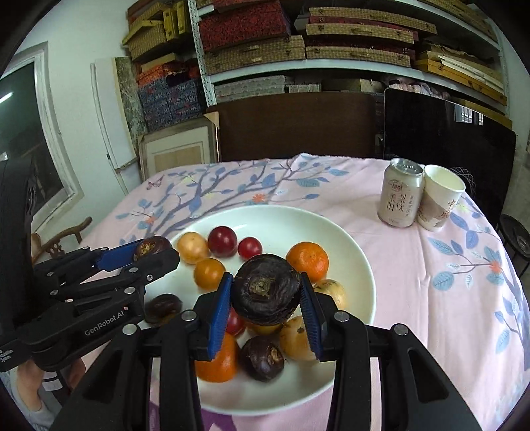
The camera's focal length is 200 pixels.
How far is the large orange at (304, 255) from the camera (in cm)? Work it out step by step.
Actual size ≈ 4.3 cm
Edge pixels: (293, 246), (326, 273)
Apparent size = √((326 - 293)² + (273 - 246)²) = 43 px
Depth = focal length × actual size / apparent size = 200 × 4.3 / 43 = 20.0 cm
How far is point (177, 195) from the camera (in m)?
0.42
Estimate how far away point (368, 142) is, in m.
0.86
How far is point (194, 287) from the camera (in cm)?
22.9
